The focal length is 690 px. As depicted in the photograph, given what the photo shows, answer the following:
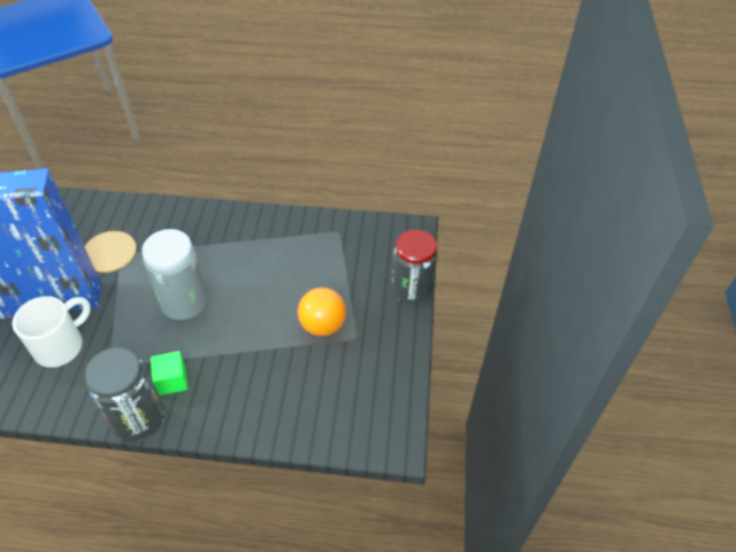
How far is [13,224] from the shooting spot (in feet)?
3.276

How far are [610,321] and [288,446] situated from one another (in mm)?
522

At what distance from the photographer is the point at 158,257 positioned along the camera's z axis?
1059mm

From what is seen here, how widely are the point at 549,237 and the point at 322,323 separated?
37.4 cm

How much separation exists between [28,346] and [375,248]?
60.7cm

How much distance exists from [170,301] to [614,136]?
71.7 cm

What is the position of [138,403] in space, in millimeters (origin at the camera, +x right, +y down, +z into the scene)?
(-320, 178, 952)

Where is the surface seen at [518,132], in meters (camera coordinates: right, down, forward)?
(0.602, -0.575, 2.796)

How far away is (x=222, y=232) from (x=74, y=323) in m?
0.315

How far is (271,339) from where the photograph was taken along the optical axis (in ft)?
3.747

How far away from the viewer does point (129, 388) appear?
36.28 inches

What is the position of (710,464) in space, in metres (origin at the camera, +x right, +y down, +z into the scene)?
(0.938, 0.516, 1.932)

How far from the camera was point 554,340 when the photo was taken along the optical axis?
0.959 m

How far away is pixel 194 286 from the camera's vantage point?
1.118 metres

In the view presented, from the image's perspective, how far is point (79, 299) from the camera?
1105 mm

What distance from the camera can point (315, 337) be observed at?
114.6 centimetres

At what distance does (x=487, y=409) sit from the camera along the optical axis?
1.575 m

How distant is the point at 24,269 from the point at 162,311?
0.738 feet
